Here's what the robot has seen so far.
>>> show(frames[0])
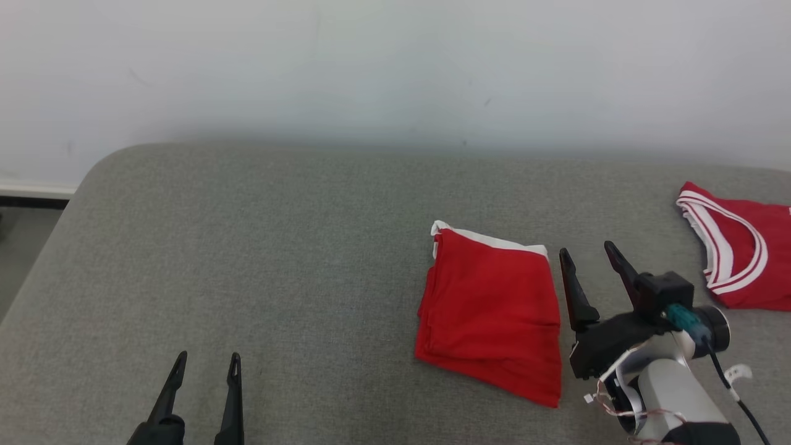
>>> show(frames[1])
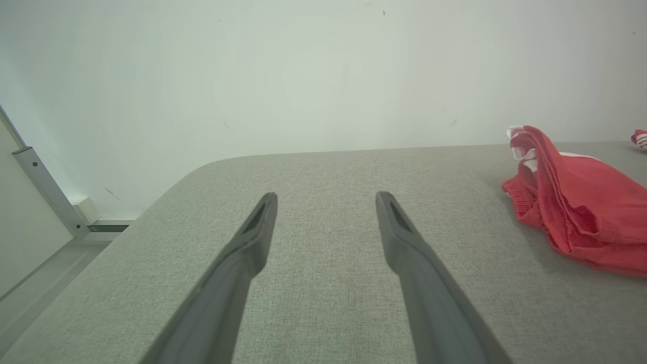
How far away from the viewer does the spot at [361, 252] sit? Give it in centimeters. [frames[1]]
~25.7 cm
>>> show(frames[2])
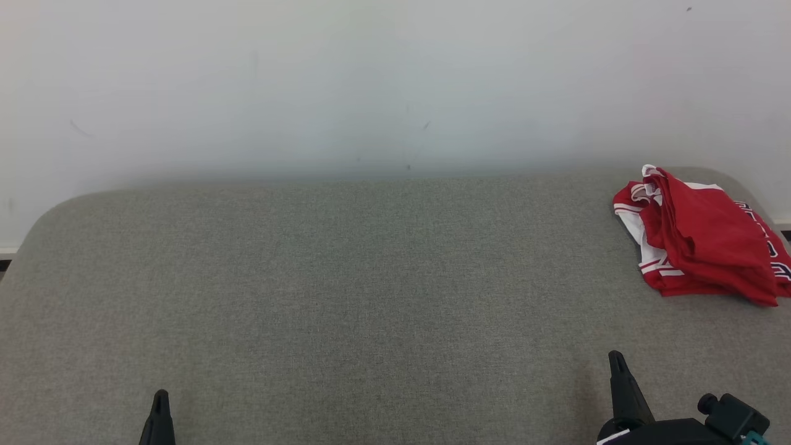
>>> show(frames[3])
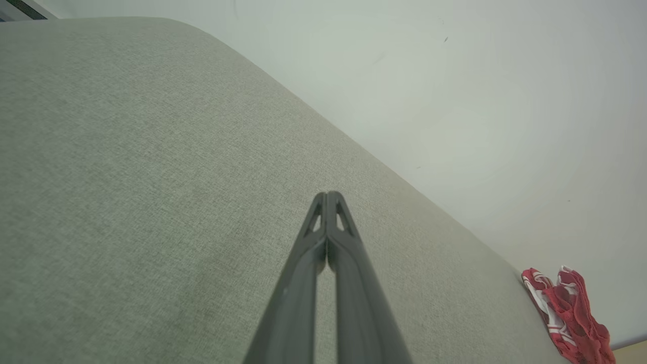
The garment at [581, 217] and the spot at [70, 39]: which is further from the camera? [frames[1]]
The spot at [70, 39]
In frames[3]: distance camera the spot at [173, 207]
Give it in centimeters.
~17.7 cm
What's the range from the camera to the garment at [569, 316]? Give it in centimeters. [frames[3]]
~44.8 cm
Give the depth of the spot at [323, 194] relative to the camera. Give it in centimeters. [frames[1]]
~34.6 cm
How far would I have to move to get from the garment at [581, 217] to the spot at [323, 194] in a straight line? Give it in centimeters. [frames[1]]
~26.5 cm
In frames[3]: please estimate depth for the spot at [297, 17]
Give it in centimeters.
~53.2 cm
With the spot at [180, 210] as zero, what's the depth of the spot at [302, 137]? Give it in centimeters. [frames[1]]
~30.7 cm
